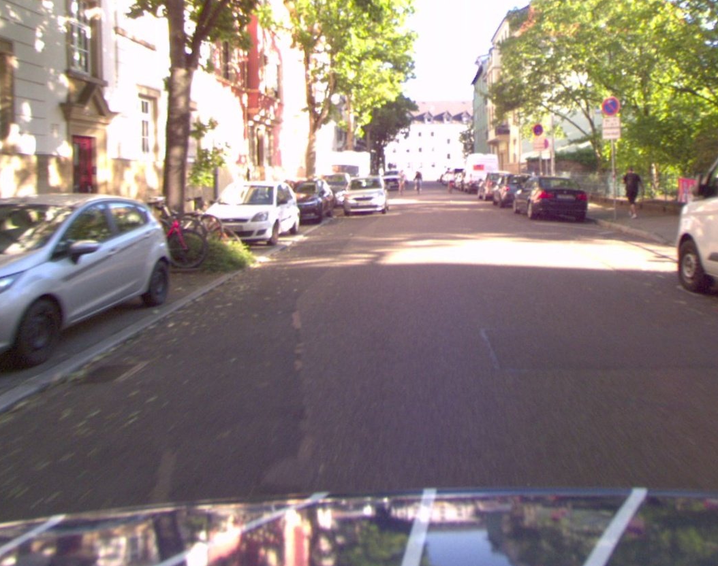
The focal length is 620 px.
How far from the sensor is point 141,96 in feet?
53.0

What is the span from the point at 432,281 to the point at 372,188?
48.5 ft

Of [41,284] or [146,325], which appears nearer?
[41,284]

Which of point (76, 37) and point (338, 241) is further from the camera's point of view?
point (338, 241)

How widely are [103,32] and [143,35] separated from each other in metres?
2.57

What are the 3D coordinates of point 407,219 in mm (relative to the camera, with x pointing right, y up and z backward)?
(1717, 2191, -21012)

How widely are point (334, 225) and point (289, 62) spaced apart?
671 inches

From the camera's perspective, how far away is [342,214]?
2539 cm

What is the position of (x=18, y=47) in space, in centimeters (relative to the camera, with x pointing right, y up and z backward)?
(-599, 424, -1127)

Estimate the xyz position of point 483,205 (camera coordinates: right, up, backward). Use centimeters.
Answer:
(568, 348, -2721)

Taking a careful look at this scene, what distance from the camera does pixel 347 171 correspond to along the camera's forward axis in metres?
35.7

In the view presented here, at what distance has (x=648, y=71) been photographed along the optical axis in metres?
18.2

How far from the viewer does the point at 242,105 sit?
24849 millimetres

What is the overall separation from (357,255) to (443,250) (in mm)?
1770

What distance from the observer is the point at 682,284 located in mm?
7840

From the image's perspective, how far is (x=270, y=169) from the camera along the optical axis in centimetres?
2948

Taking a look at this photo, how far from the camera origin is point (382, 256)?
1259 centimetres

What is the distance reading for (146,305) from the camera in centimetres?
806

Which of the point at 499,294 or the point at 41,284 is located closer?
the point at 41,284

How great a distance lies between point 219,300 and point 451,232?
8.61 m

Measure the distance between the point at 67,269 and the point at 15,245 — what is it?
150 centimetres

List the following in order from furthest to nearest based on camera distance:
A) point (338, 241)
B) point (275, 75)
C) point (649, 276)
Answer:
point (275, 75)
point (338, 241)
point (649, 276)

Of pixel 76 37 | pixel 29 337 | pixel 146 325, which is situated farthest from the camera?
pixel 76 37
